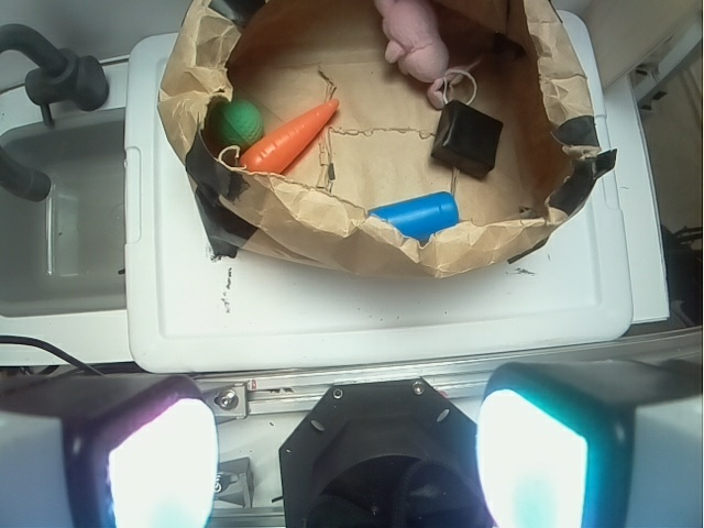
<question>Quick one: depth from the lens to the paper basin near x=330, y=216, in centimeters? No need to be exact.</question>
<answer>Around 18 cm.</answer>
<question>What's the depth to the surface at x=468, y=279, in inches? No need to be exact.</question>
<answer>Roughly 11 in.</answer>
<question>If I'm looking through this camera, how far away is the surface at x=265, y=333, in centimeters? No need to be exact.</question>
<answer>29 cm from the camera.</answer>
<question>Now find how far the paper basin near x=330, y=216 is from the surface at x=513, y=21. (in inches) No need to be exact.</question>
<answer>It comes to 8 in.</answer>
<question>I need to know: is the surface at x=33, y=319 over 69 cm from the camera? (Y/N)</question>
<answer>N</answer>
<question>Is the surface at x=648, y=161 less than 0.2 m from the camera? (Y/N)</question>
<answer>N</answer>
